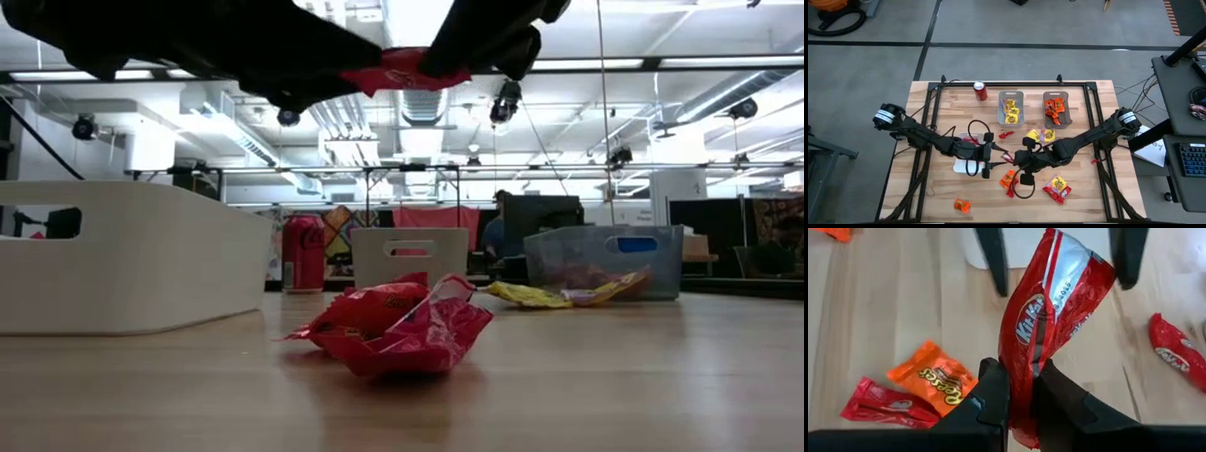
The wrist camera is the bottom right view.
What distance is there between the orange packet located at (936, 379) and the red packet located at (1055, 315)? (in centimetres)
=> 16.8 centimeters
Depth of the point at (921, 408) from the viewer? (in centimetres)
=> 22.6 centimeters
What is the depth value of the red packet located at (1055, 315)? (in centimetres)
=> 9.2 centimeters
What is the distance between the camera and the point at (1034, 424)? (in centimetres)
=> 9.1 centimeters
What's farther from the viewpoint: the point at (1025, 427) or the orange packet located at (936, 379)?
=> the orange packet located at (936, 379)
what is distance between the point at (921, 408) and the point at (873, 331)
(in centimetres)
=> 10.0 centimeters
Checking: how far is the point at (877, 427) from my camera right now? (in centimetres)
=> 24.0 centimeters
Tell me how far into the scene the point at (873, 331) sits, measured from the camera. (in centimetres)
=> 26.8 centimeters
